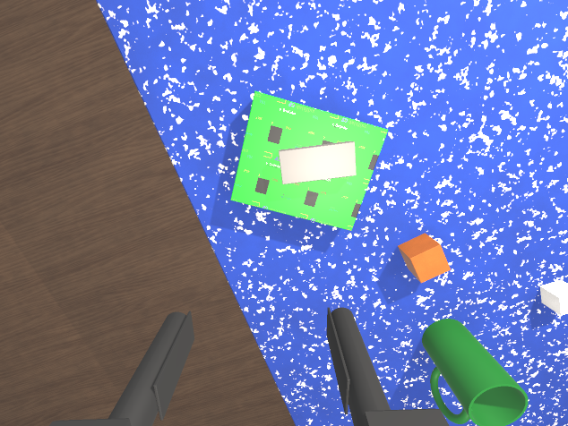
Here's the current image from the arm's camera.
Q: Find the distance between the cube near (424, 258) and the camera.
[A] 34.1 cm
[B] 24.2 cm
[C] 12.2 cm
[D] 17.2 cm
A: A
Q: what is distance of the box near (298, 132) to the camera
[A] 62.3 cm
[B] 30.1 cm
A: B
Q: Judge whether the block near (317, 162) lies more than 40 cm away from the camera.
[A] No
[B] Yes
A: A
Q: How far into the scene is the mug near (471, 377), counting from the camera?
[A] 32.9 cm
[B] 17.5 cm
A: A
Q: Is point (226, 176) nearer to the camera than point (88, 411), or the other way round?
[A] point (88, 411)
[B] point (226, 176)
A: B
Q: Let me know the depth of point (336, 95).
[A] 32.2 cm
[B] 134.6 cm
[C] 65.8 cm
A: A
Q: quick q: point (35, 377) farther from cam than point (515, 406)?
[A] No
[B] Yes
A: B
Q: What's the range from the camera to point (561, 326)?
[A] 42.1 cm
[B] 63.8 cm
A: A
